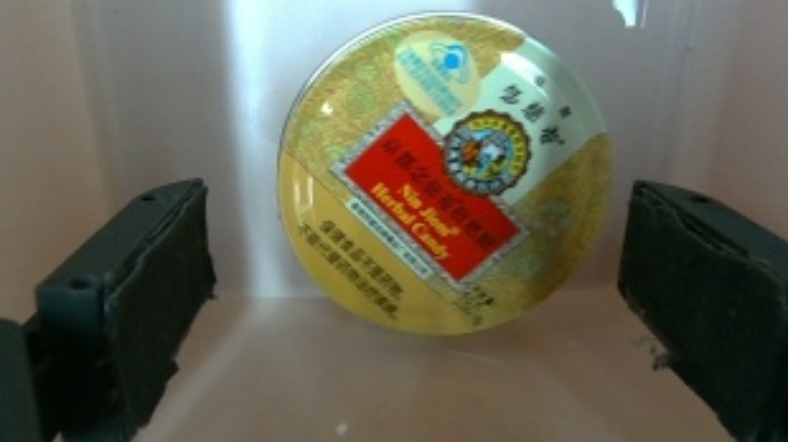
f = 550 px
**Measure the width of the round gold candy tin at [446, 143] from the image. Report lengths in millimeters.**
Close to 66 mm.

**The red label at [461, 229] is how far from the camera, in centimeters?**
I'd say 11.5 cm.

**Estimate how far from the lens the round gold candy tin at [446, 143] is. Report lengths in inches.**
Looks like 4.3 in.

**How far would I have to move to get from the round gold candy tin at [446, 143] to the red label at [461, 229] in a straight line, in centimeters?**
Roughly 1.9 cm in a straight line.

